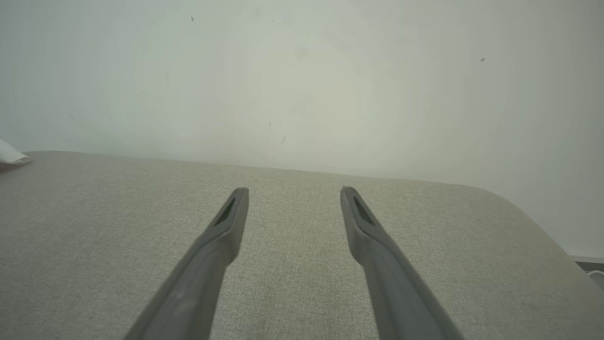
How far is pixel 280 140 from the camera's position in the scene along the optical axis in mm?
535

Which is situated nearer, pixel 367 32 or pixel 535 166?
pixel 367 32

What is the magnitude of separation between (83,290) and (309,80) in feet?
1.46

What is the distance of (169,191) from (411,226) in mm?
330

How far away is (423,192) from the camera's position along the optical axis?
370mm

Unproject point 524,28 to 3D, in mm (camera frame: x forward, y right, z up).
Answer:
(372, 388, 243)

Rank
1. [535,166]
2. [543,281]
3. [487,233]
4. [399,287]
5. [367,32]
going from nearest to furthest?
[399,287] < [543,281] < [487,233] < [367,32] < [535,166]

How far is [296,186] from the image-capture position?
0.36m

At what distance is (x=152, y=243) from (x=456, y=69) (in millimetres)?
551

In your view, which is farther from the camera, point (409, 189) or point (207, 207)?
point (409, 189)

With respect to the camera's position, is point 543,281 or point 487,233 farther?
point 487,233

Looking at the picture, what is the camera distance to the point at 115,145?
58.9 cm

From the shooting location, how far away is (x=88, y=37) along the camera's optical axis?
465mm

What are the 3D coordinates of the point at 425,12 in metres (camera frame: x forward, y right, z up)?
(0.384, 0.214, 0.269)

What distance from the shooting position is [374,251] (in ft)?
0.24

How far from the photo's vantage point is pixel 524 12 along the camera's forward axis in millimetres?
361

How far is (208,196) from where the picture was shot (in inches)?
12.67

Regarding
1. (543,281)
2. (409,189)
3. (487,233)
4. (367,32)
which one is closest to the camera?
(543,281)

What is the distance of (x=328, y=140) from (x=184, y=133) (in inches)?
13.50

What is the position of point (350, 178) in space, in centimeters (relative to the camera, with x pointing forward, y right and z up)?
(40.1, 8.7, -1.6)

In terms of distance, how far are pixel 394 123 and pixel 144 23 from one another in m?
0.54

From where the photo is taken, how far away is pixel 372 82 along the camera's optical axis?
17.75 inches

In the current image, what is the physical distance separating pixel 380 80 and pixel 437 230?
11.71 inches
